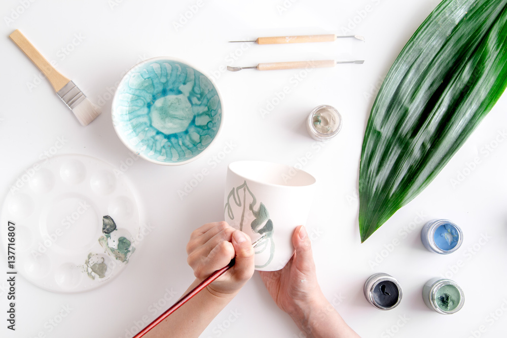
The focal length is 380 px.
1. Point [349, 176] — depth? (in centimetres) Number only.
44.8
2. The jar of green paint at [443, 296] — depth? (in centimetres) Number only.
43.9
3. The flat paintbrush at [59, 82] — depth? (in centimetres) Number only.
42.9
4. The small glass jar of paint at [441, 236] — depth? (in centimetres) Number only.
44.1
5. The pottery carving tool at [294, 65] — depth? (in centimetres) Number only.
43.7
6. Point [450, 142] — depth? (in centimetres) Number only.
42.7
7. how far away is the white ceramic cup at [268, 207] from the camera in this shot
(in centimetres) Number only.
33.7
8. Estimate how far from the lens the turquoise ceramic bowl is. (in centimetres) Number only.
43.6
